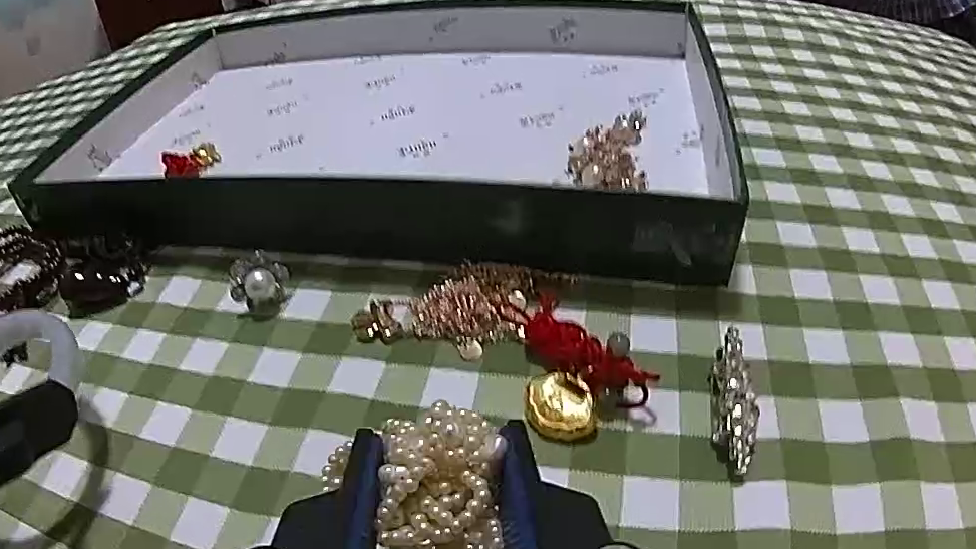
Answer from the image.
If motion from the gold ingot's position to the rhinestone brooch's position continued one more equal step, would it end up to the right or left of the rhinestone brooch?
Right
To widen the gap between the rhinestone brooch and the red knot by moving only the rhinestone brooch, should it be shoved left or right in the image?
Right
